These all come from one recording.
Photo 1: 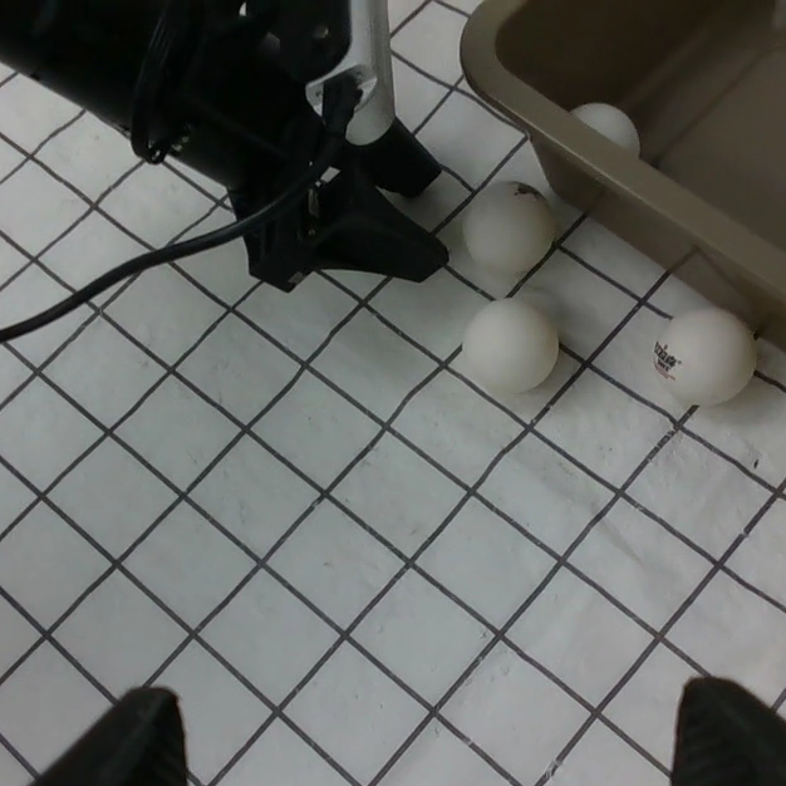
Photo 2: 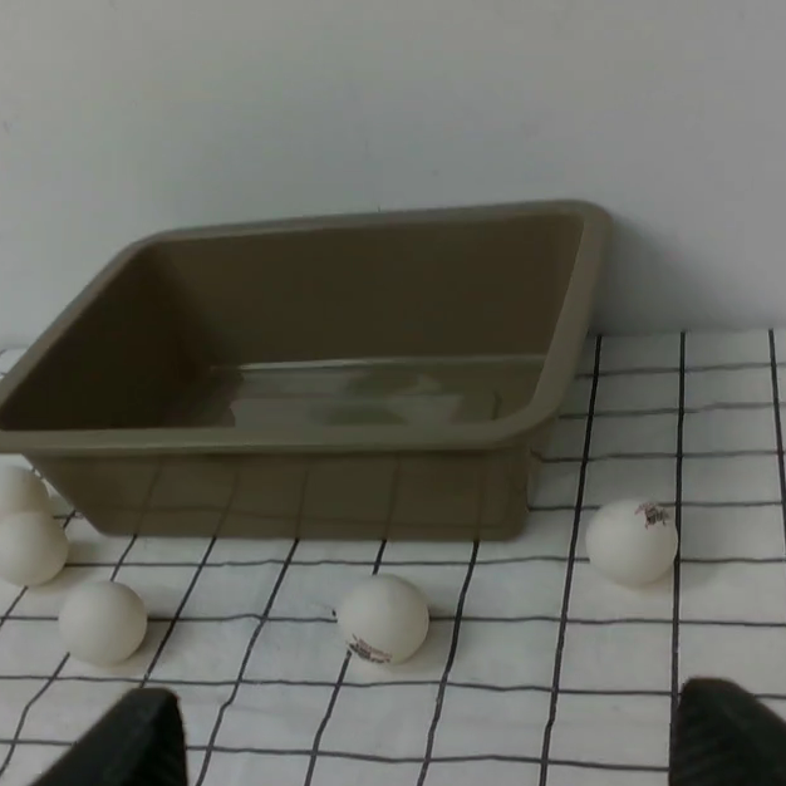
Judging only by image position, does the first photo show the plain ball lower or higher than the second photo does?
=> higher
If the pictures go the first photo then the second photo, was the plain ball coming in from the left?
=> yes
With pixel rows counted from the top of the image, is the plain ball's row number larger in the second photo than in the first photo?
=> yes
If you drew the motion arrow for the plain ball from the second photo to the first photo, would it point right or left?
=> left
